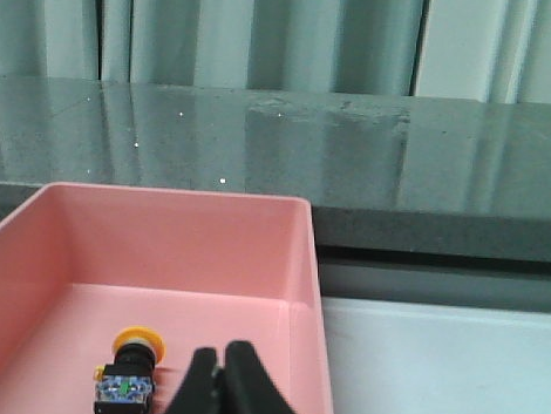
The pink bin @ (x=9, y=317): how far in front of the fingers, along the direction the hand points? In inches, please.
~11.7 in
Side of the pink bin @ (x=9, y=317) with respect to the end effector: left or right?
Left
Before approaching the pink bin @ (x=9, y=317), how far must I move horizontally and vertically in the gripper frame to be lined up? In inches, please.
6.6 in left, 5.9 in down
